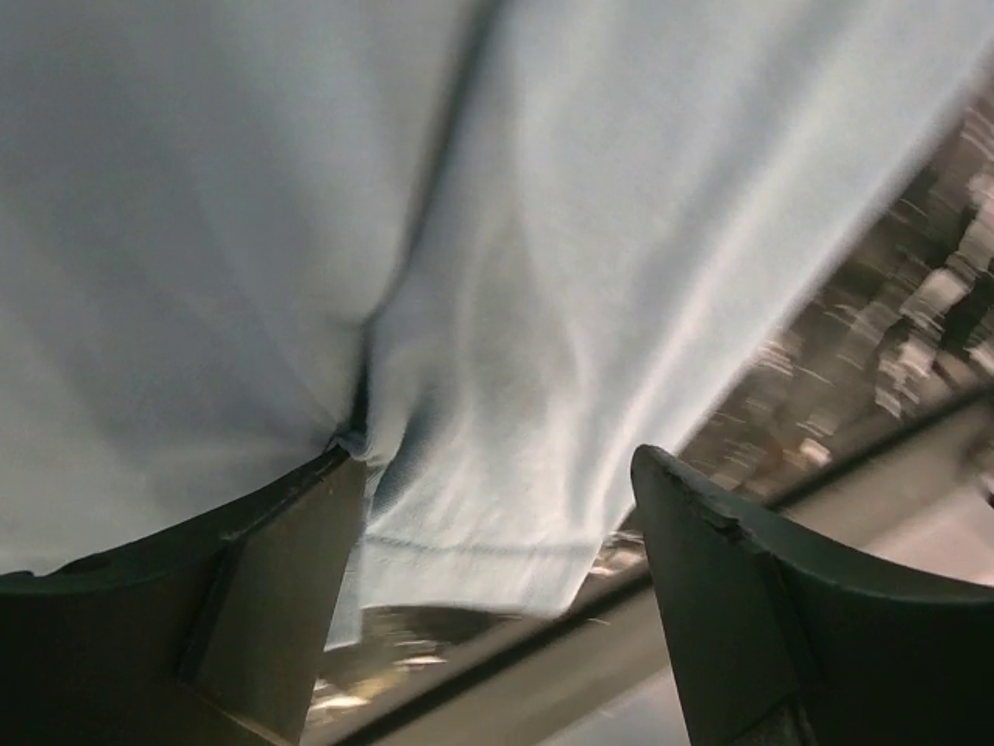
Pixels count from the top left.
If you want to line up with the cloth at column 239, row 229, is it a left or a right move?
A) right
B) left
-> B
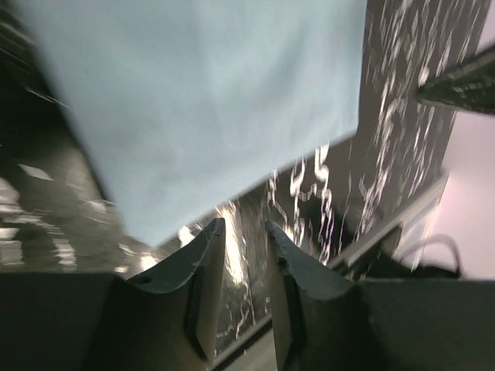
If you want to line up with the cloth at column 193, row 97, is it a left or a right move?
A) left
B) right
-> A
